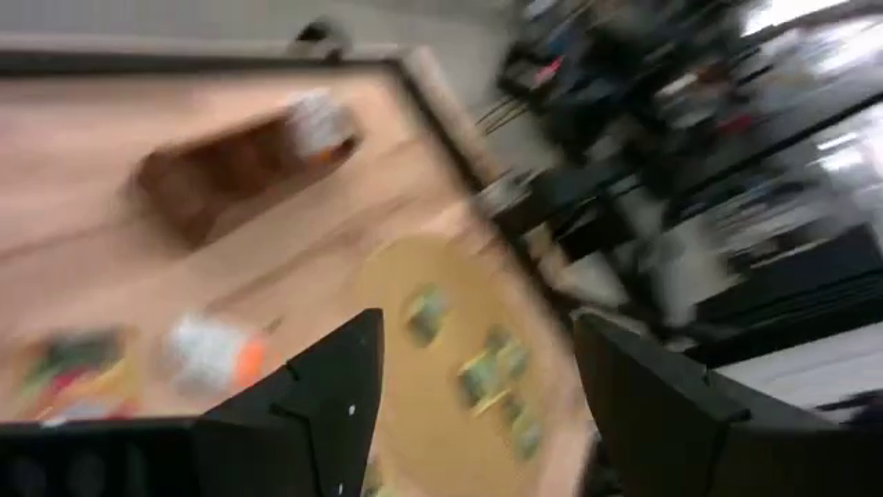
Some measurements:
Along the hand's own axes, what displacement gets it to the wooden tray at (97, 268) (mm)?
305 millimeters to the left; 85 millimeters down; 248 millimeters forward.
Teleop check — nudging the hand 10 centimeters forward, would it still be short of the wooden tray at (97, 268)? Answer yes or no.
Yes.
